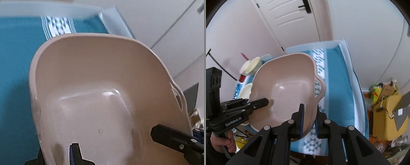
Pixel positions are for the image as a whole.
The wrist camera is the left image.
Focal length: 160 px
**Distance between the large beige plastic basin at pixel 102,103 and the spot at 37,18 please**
21.7 cm

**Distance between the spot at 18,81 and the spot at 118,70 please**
12.7 cm

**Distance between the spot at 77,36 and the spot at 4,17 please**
20.1 cm

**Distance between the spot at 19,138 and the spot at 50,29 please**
20.6 cm

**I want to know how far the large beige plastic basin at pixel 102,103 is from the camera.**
18.8 cm

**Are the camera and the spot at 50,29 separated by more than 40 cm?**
No

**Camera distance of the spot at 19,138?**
15.7 cm

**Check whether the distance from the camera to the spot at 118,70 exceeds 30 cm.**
No

